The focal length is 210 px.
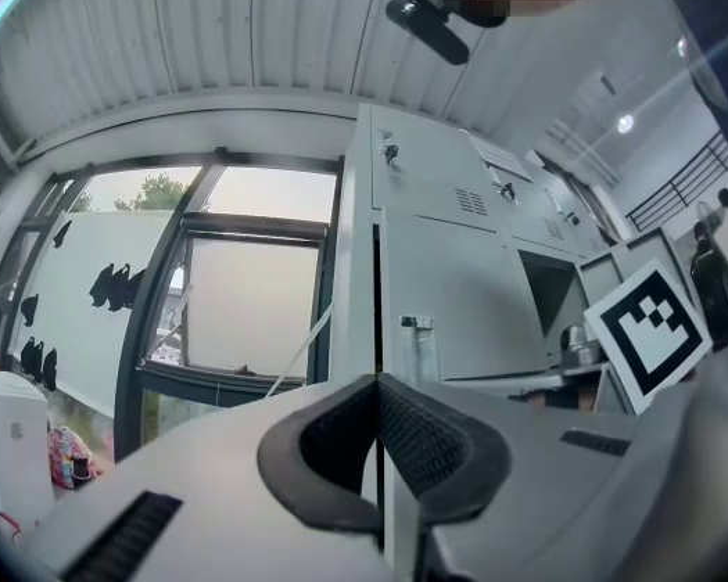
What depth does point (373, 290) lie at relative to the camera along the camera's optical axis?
0.841 feet

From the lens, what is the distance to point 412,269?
0.911 ft

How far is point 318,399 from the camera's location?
85mm

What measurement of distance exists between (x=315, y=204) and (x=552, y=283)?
52.50 inches

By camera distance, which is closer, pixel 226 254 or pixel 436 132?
pixel 436 132

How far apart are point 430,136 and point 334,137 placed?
3.636ft

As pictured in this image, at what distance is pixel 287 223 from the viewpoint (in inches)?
42.92

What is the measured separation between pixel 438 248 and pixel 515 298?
156 millimetres

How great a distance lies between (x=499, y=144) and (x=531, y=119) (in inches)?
13.27

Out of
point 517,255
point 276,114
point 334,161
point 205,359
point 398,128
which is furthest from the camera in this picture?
point 334,161

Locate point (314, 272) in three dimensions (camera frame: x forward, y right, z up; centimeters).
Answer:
(117.3, -28.4, 10.5)

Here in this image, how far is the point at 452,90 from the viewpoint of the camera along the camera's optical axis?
41.91 inches

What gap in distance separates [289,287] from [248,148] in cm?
112.8

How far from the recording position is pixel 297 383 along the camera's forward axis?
0.93 meters

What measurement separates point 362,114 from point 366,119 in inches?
1.34

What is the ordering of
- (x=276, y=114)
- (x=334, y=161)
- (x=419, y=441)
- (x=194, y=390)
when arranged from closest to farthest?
(x=419, y=441) < (x=194, y=390) < (x=276, y=114) < (x=334, y=161)

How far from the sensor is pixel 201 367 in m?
0.93

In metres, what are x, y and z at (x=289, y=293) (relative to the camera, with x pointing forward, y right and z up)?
(1.118, -0.409, -0.014)

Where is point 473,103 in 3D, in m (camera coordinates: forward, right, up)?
(1.125, 0.828, 1.437)

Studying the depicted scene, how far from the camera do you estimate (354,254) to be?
0.27 meters

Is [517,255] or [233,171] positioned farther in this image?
[233,171]

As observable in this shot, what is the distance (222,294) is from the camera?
1039 millimetres

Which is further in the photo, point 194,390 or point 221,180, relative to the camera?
point 221,180
